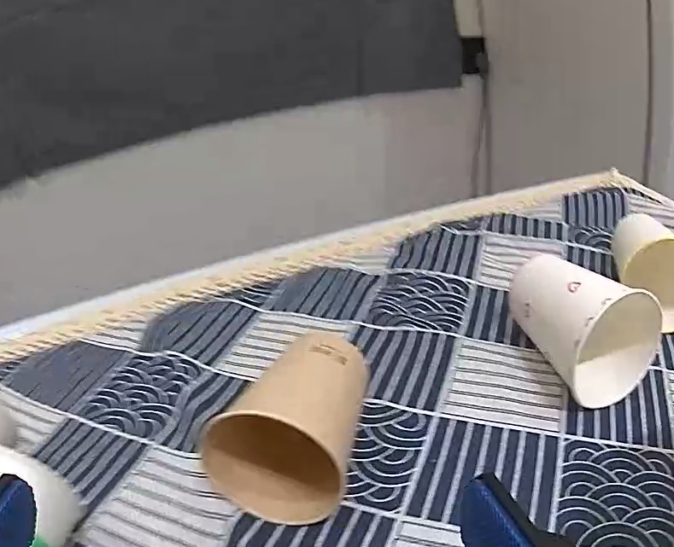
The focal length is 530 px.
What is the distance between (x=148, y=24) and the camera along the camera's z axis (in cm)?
82.6

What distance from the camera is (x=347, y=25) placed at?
0.967 metres

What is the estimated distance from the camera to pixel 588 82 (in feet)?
2.817

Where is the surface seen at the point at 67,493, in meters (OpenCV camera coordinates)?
(-0.120, 0.099, 0.200)

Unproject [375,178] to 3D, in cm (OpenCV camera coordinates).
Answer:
(8.7, -20.7, 114.3)

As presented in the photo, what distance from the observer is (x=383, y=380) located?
1.055ft

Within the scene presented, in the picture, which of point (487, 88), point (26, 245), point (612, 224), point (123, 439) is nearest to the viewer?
point (123, 439)

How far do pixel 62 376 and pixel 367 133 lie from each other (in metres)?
0.875

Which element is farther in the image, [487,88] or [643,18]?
[487,88]

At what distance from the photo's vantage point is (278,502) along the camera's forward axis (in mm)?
242

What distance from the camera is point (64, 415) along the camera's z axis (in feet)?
1.003

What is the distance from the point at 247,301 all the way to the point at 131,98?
65.3 cm

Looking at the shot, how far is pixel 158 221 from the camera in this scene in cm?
100.2

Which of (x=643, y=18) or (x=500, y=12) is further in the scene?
(x=500, y=12)

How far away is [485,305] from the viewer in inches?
15.17

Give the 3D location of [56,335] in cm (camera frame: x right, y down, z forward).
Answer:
(-23.0, 4.9, 38.8)

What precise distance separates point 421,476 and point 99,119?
86.6 cm

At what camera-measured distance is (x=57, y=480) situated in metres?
0.197

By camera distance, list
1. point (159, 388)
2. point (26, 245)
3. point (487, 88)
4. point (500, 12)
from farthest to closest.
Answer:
1. point (487, 88)
2. point (500, 12)
3. point (26, 245)
4. point (159, 388)

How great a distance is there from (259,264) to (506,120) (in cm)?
87.4

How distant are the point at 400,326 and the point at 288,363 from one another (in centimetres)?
13.3

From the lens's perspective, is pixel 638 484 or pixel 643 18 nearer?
pixel 638 484

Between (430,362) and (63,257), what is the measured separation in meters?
0.872
